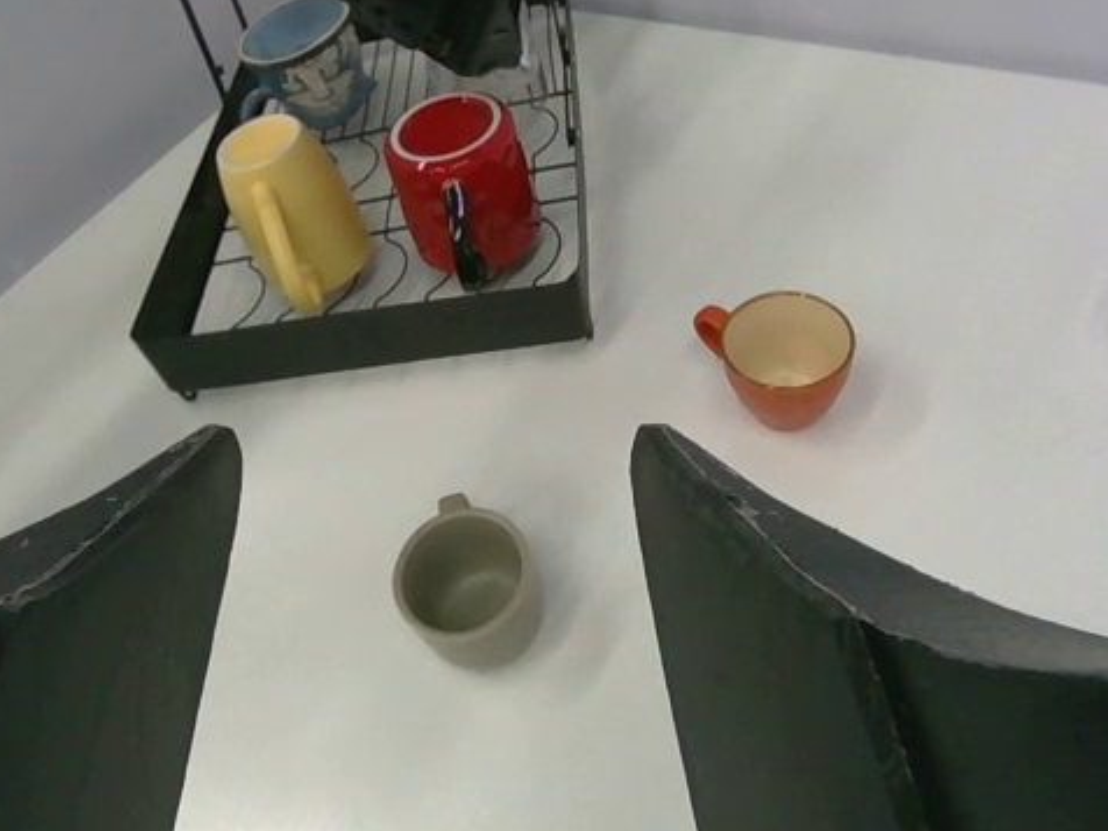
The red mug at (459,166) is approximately 8.1 cm in width.
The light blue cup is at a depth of 68.0 cm.
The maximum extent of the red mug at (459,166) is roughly 11.5 cm.
